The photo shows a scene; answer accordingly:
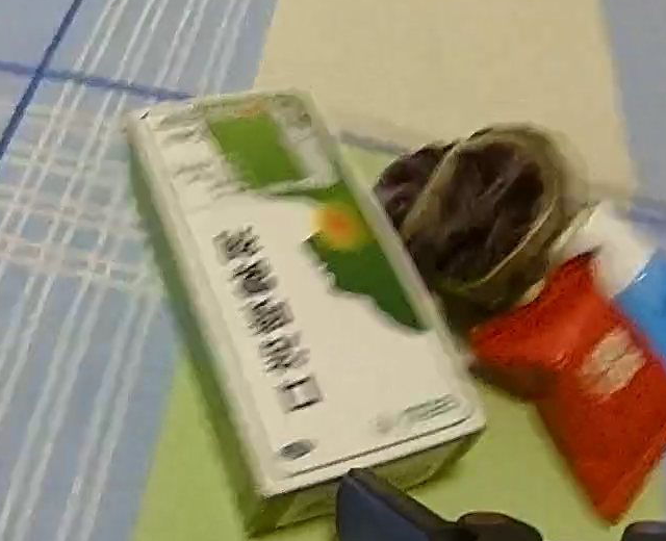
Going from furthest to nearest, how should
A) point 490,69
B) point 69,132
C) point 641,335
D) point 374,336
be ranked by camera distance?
point 490,69, point 69,132, point 641,335, point 374,336

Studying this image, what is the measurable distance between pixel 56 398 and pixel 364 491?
0.095 meters

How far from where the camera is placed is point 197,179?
0.199 metres

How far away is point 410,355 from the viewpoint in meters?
0.182

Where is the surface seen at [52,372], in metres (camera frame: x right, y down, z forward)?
(-0.072, 0.027, 0.191)

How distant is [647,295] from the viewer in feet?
0.726

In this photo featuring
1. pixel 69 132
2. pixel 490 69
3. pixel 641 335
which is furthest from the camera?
pixel 490 69

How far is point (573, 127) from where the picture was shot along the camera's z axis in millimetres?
289

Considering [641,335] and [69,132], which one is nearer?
[641,335]

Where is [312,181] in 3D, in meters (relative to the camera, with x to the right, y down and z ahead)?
(-0.005, -0.023, 0.206)

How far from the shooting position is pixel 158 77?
25.9 centimetres

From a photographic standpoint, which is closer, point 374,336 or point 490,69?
point 374,336

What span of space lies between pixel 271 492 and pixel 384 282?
61 millimetres

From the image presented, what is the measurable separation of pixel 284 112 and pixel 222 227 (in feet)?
0.155

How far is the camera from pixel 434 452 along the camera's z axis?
0.174 meters

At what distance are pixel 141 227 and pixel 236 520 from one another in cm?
9.1

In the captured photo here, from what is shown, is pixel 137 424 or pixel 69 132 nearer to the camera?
pixel 137 424

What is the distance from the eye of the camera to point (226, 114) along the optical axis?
21.5 cm

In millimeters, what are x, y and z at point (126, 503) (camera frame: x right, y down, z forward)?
(-48, 56, 177)

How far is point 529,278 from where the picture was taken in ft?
0.667

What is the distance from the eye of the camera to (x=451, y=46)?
30.0 cm

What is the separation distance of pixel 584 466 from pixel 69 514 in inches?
5.29

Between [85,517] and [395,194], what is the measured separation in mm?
125
